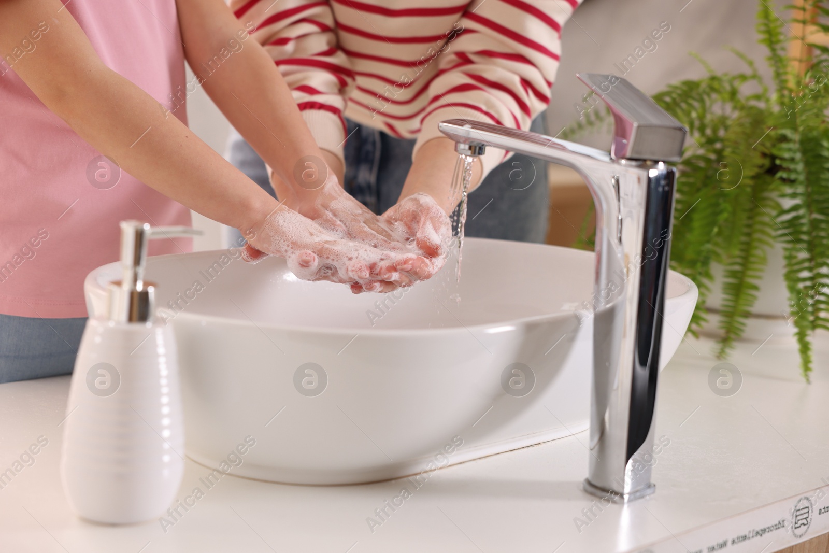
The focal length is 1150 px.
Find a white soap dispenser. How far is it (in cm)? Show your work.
Position in the image: (125, 399)
Edge pixels: (115, 522), (140, 223)
Size in pixels = √((140 - 115)² + (522 - 223)²) = 300 px
Physical size ≈ 17.3 cm
Depth = focal length · physical size / size in pixels = 1150 · 17.3 / 300 = 66.3 cm
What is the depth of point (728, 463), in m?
0.826
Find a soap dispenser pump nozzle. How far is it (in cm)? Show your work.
Position in the image: (132, 271)
Edge pixels: (122, 322), (153, 226)
Size in pixels = √((153 - 122)² + (322 - 226)²) = 101 px
Physical size ≈ 5.8 cm
Depth = focal length · physical size / size in pixels = 1150 · 5.8 / 101 = 66.0 cm
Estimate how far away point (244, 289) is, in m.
0.972
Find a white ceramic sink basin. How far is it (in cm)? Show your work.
Position in the image: (384, 362)
Edge pixels: (94, 312), (678, 341)
Size in pixels = √((678 - 94)² + (341 - 312)²) = 585 px
Physical size ≈ 38.4 cm
Depth = focal length · physical size / size in pixels = 1150 · 38.4 / 585 = 75.5 cm
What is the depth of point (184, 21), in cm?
108.6
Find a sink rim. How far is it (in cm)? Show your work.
Position in the image: (374, 332)
Edge pixels: (88, 299), (693, 299)
Size in pixels = 693 - 88 = 605 px
Physical size ≈ 39.7 cm
Depth = focal length · physical size / size in pixels = 1150 · 39.7 / 605 = 75.5 cm
